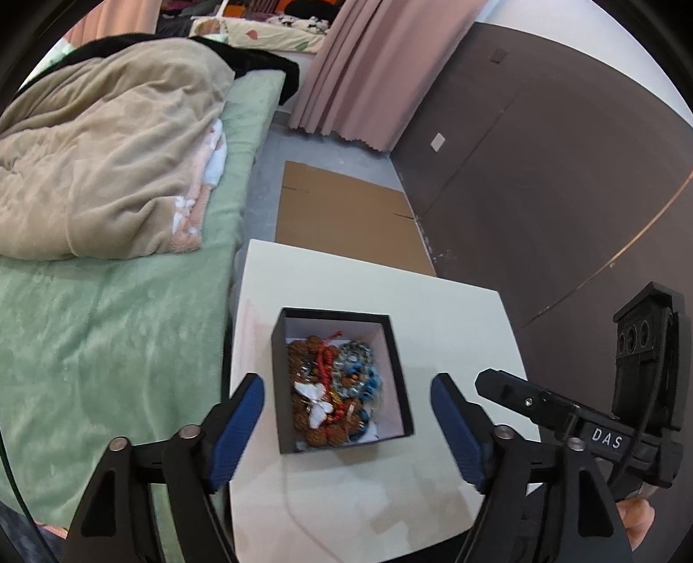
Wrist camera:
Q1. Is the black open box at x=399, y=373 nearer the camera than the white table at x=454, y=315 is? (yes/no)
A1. yes

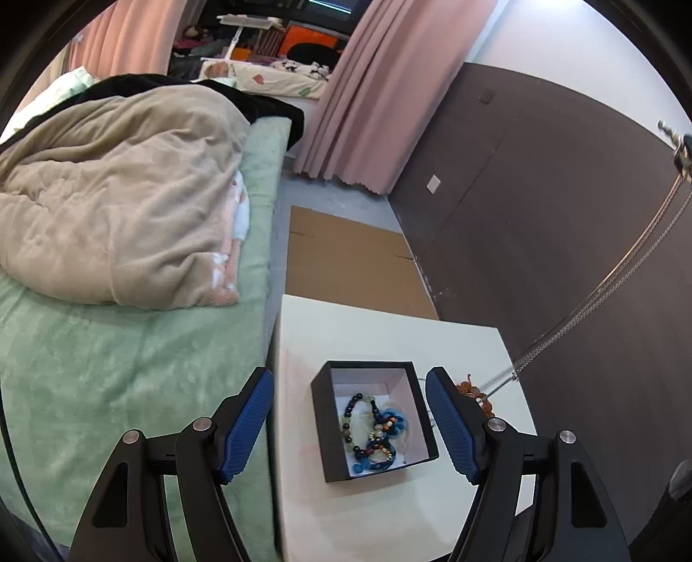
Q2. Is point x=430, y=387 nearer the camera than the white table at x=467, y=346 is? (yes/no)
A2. yes

